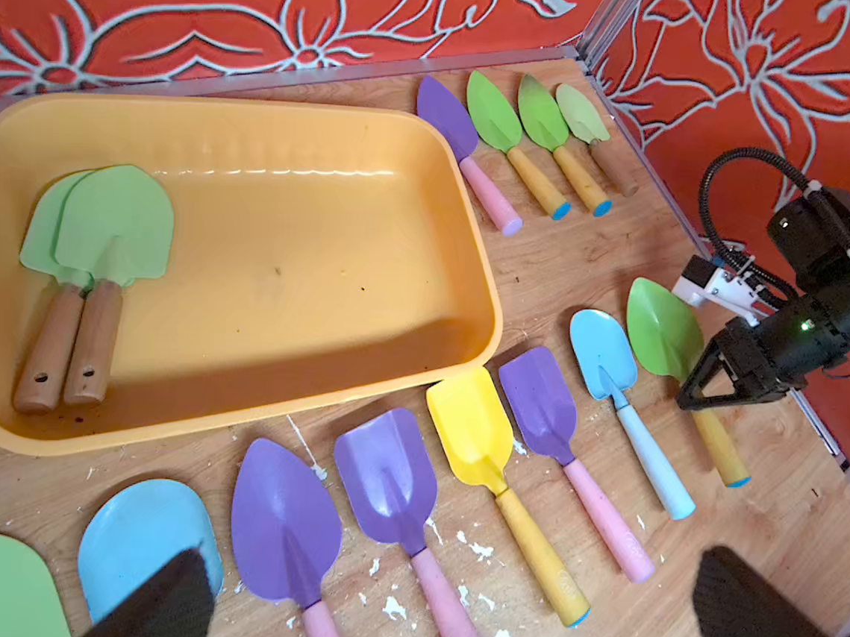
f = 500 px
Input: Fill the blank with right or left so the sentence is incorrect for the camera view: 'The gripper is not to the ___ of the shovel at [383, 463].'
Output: right
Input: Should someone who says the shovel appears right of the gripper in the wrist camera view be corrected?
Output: yes
